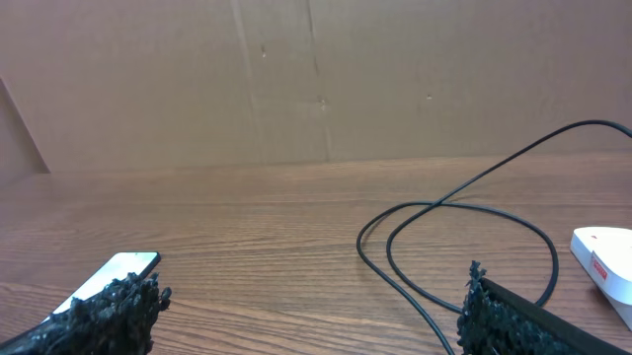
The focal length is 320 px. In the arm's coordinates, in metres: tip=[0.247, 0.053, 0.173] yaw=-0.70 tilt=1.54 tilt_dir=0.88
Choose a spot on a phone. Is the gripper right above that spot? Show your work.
Phone: pixel (136, 262)
Spot straight below the gripper: below the picture
Gap right in the picture ≈ -0.268 m
Gap up in the picture ≈ 0.259 m
Picture right, in the arm's axes = (cos(yaw), sin(yaw)) = (cos(-0.70), sin(-0.70)) = (0.765, -0.644)
Picture up, in the arm's axes = (-sin(yaw), cos(yaw)) = (0.644, 0.765)
Move = gap right · picture right + gap up · picture up = -0.268 · (0.765, -0.644) + 0.259 · (0.644, 0.765) = (-0.038, 0.371) m
Target = tip + move = (0.247, 0.053) + (-0.038, 0.371) = (0.209, 0.424) m
Length of the move = √((-0.038)² + 0.371²) = 0.373 m
Lined up (within 0.02 m)? 0.373 ≥ 0.02, so no
